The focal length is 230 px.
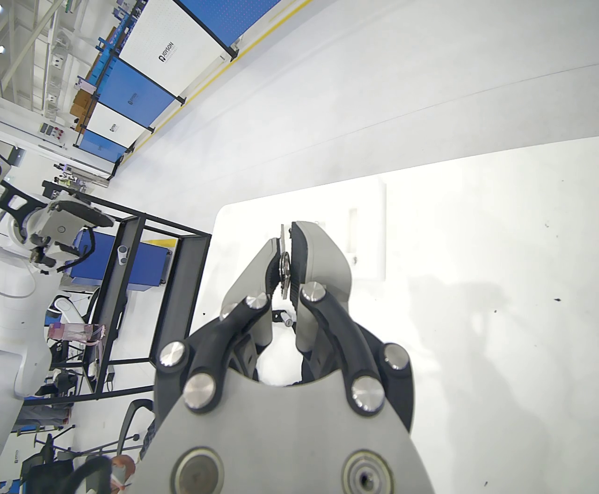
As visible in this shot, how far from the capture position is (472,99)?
910 mm

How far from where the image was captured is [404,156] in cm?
103.7

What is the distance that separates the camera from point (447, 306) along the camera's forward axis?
34.4 centimetres

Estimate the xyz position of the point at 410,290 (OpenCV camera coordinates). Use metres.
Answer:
(0.205, 0.091, 0.385)

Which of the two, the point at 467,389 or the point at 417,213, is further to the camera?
the point at 417,213

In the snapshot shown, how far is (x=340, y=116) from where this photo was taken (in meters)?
1.316

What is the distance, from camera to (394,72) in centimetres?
117.6

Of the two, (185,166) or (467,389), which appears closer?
(467,389)

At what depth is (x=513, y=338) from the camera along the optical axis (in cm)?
28.4

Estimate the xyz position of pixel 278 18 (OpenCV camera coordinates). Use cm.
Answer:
(-15.2, -218.8, 207.5)

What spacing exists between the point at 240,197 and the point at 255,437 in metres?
1.723

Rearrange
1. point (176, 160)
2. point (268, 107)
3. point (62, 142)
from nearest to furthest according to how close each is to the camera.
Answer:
point (268, 107)
point (176, 160)
point (62, 142)

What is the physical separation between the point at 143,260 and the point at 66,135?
15.069 feet

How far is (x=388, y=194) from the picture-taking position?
0.446m

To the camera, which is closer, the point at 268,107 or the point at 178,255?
the point at 178,255

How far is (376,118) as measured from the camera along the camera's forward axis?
1174 mm

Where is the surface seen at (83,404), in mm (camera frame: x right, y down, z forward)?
(-2932, 2316, 2801)

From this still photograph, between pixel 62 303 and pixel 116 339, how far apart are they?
95.6 cm

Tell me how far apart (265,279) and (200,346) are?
37mm

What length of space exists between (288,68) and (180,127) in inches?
78.19

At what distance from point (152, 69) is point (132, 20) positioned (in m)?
0.536

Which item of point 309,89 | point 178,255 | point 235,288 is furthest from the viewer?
point 309,89

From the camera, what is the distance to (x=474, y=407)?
0.950 ft
